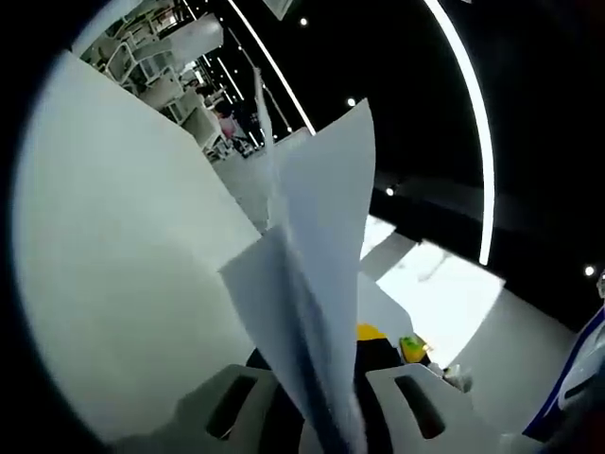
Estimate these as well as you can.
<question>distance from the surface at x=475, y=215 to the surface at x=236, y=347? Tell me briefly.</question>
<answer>Roughly 9.6 feet.</answer>
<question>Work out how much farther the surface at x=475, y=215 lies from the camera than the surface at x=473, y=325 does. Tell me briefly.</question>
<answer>Roughly 1.3 feet.</answer>
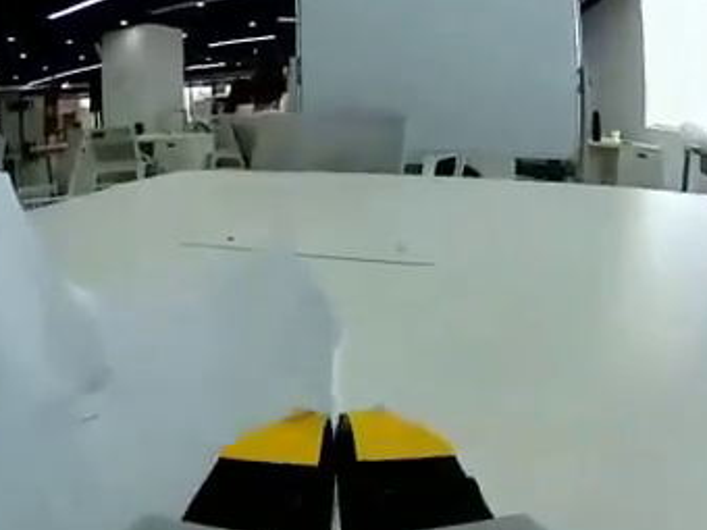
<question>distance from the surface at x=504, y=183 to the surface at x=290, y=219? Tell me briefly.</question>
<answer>Roughly 1.7 feet.</answer>
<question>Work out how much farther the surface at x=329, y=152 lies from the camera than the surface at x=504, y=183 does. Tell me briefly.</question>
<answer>Roughly 0.8 feet.</answer>
